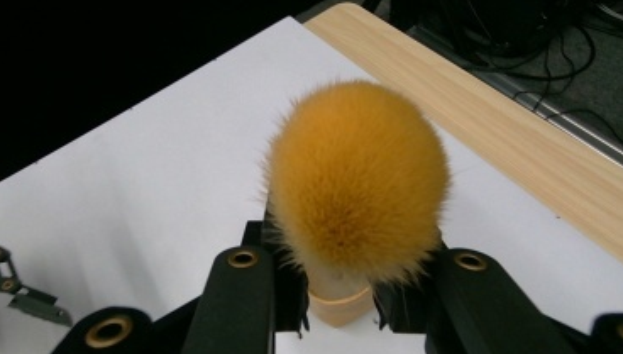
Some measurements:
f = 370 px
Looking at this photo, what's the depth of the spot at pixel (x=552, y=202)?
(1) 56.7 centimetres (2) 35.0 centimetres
(2) 35.0 centimetres
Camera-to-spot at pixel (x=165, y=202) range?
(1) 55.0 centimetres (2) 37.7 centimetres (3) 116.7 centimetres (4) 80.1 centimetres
(2) 37.7 centimetres
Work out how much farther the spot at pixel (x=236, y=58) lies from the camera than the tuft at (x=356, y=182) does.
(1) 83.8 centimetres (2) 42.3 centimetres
(2) 42.3 centimetres
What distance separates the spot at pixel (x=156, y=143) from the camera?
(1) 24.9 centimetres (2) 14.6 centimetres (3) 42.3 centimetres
(3) 42.3 centimetres
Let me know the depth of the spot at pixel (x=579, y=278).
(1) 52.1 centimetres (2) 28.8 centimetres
(2) 28.8 centimetres
